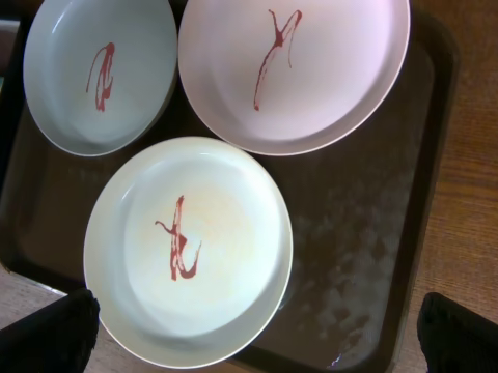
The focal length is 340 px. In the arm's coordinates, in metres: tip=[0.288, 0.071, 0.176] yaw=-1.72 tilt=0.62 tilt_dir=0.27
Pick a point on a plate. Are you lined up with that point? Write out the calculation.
Plate: pixel (189, 238)
Going straight down, the gripper lands at: (321, 259)
Gap right in the picture ≈ -0.114 m
Gap up in the picture ≈ 0.014 m
Picture right, in the arm's axes = (cos(yaw), sin(yaw)) = (cos(-1.72), sin(-1.72)) = (-0.149, -0.989)
Picture up, in the arm's axes = (-sin(yaw), cos(yaw)) = (0.989, -0.149)
Move = gap right × picture right + gap up × picture up = -0.114 × (-0.149, -0.989) + 0.014 × (0.989, -0.149) = (0.031, 0.111) m
Goal = tip + move = (0.288, 0.071) + (0.031, 0.111) = (0.319, 0.182) m
Length of the move = √(0.031² + 0.111²) = 0.115 m
Lined up (within 0.02 m)? 0.115 ≥ 0.02, so no
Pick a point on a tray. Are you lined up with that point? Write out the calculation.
Tray: pixel (357, 185)
Going straight down, the gripper lands at: (321, 259)
Gap right in the picture ≈ 0.029 m
Gap up in the picture ≈ 0.057 m
Picture right, in the arm's axes = (cos(yaw), sin(yaw)) = (cos(-1.72), sin(-1.72)) = (-0.149, -0.989)
Picture up, in the arm's axes = (-sin(yaw), cos(yaw)) = (0.989, -0.149)
Move = gap right × picture right + gap up × picture up = 0.029 × (-0.149, -0.989) + 0.057 × (0.989, -0.149) = (0.052, -0.037) m
Goal = tip + move = (0.288, 0.071) + (0.052, -0.037) = (0.340, 0.034) m
Length of the move = √(0.052² + (-0.037)²) = 0.064 m
Lined up (within 0.02 m)? 0.064 ≥ 0.02, so no
